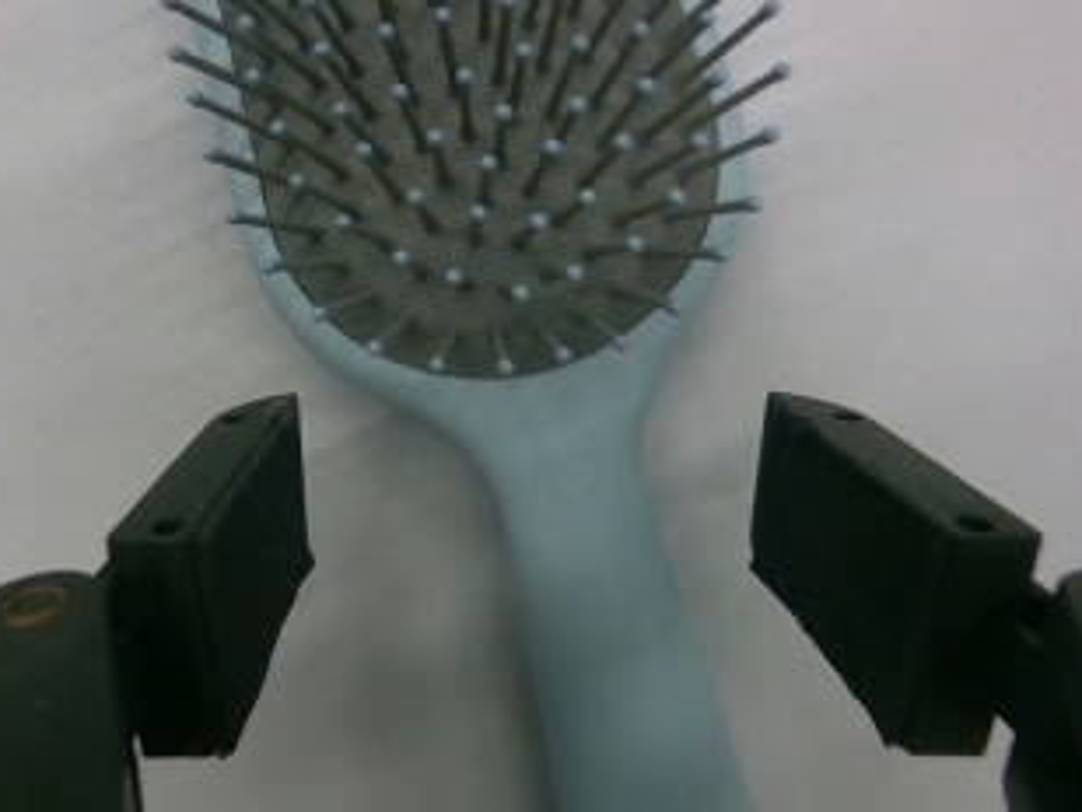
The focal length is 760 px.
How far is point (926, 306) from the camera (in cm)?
12.1
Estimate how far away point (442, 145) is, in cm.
8.3
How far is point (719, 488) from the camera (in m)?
0.120
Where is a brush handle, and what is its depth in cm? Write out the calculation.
Position in the image: (632, 712)
Edge pixels: (530, 647), (683, 612)
Apparent size = √((683 − 530)² + (647 − 612)²) = 157 px
Real size ≈ 1.9 cm
Depth = focal length × real size ÷ apparent size = 760 × 1.9 ÷ 157 = 9.2 cm
